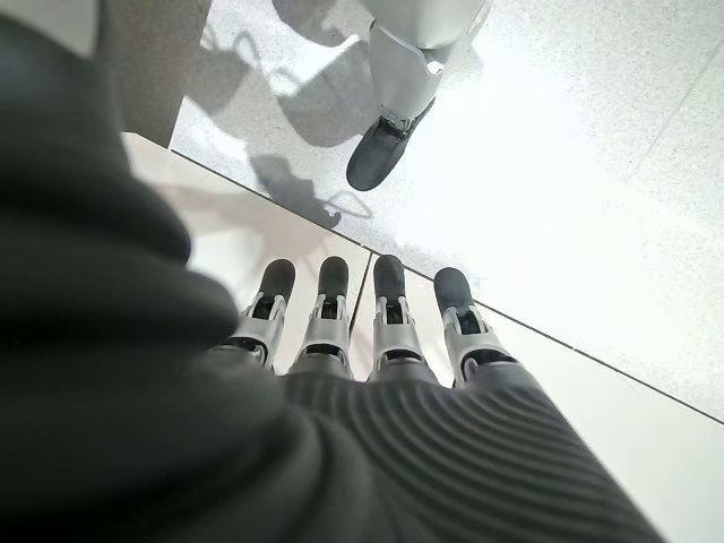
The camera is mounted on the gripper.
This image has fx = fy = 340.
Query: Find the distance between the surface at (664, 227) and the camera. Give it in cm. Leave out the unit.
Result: 51.3
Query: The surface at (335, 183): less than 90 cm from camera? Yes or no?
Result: yes
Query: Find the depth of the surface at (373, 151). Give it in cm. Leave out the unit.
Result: 51.7
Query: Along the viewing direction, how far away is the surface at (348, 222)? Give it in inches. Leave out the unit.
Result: 22.6
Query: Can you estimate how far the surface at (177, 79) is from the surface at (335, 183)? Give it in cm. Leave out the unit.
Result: 31.4
